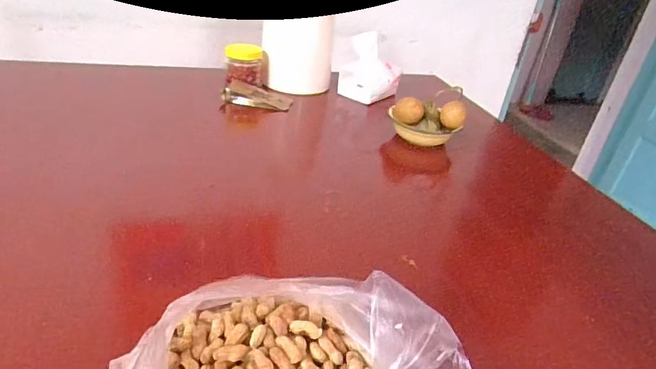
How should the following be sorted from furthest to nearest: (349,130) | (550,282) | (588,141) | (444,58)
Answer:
(588,141) > (444,58) > (349,130) > (550,282)

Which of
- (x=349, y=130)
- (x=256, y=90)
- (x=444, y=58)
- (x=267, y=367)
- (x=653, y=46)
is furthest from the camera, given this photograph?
(x=653, y=46)

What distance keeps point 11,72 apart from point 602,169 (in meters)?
2.468

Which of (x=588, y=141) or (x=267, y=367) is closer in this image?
(x=267, y=367)

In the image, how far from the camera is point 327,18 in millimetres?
888

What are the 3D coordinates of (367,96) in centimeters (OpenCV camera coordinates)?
(8.5, -18.8, 90.3)

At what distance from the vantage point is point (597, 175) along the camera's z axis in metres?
2.223

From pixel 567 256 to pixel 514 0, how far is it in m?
1.235

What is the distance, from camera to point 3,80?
77.1 centimetres

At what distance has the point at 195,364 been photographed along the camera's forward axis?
0.319 meters

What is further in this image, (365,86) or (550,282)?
(365,86)

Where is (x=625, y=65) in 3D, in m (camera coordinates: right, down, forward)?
(1.477, -0.588, 2.088)

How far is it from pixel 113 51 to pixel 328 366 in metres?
1.283

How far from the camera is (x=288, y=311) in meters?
0.354

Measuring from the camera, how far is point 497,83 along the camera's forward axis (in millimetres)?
1721

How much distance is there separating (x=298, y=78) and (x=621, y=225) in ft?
2.143

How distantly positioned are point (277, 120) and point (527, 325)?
644mm

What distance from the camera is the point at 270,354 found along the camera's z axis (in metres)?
0.324

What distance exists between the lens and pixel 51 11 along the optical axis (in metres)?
1.295

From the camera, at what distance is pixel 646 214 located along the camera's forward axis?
6.891 ft

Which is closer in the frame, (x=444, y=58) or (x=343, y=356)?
(x=343, y=356)

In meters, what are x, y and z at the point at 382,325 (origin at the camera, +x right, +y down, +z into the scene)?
(0.037, 0.095, 0.285)

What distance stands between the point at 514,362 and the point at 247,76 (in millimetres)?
750
